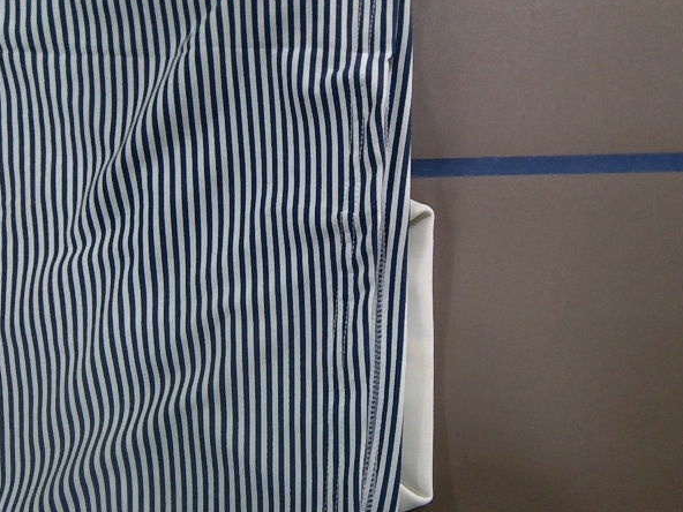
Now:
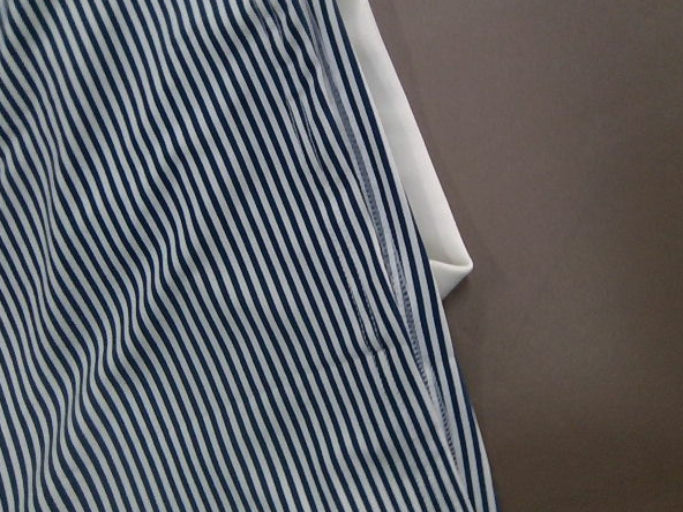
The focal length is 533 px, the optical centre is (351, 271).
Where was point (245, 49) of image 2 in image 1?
[296, 281]
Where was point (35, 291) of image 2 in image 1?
[49, 398]
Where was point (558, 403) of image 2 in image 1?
out of view
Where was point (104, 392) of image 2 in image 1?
[75, 503]
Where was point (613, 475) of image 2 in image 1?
out of view
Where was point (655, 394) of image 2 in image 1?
out of view
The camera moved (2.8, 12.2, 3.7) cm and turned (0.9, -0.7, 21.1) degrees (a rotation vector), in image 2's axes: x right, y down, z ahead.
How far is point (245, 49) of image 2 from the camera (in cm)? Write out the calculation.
Same point in image 1: (296, 281)
Lens distortion: small
Corrected for the turn = (296, 281) rotated by (-0.9, 0.7, -21.1) degrees = (311, 307)
Shift in y = 307 − 49 = 258 px
Pixels from centre = 307 − 271 = 36 px
Depth = (focal length × move down − pixels from centre × move ahead) / shift = (533 × 12.2 − 36 × 3.7) / 258 = (6502.6 − 133.2) / 258 = 6369.4 / 258 = 24.7 cm
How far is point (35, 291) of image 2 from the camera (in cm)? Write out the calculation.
Same point in image 1: (49, 398)
Lens distortion: small
Corrected for the turn = (49, 398) rotated by (-0.9, 0.7, -21.1) degrees = (123, 505)
Shift in y = 505 − 291 = 214 px
Pixels from centre = 505 − 271 = 234 px
Depth = (focal length × move down − pixels from centre × move ahead) / shift = (533 × 12.2 − 234 × 3.7) / 214 = (6502.6 − 865.8) / 214 = 5636.8 / 214 = 26.3 cm
